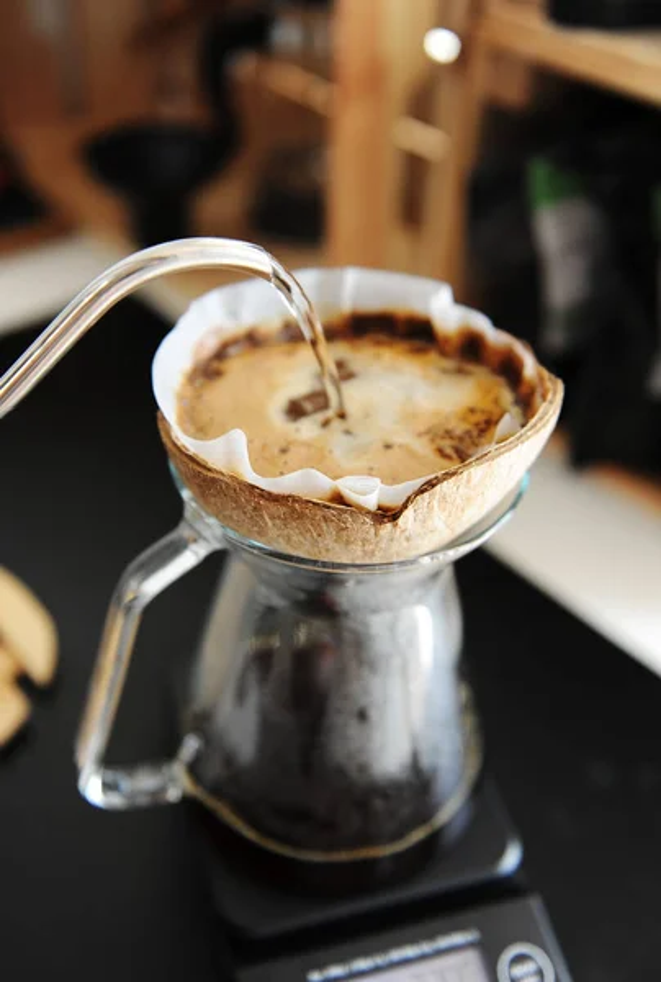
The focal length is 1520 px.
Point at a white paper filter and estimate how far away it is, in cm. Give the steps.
Pixel: (326, 303)
Edge pixels: (156, 391), (509, 336)
Span in pixels = √((509 − 156)² + (391 − 336)²) = 357 px
True span ≈ 12.0 cm
Depth = focal length × true span / span in pixels = 1520 × 12.0 / 357 = 51.1 cm
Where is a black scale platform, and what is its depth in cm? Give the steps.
Pixel: (311, 909)
Edge pixels: (216, 905), (521, 850)
Span in pixels = √((521 − 216)² + (905 − 850)²) = 310 px
True span ≈ 10.8 cm
Depth = focal length × true span / span in pixels = 1520 × 10.8 / 310 = 53.0 cm
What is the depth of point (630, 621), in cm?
69.3
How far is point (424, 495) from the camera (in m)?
0.426
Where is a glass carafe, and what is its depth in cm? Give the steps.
Pixel: (305, 696)
Edge pixels: (98, 670), (475, 719)
Span in pixels = √((475 − 98)² + (719 − 670)²) = 380 px
True span ≈ 12.7 cm
Depth = focal length × true span / span in pixels = 1520 × 12.7 / 380 = 50.8 cm
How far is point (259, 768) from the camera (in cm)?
51.9
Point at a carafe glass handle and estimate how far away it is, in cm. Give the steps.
Pixel: (118, 665)
Edge pixels: (105, 806), (190, 501)
Span in pixels = √((190 − 105)² + (806 − 501)²) = 317 px
True span ≈ 10.4 cm
Depth = focal length × true span / span in pixels = 1520 × 10.4 / 317 = 49.9 cm
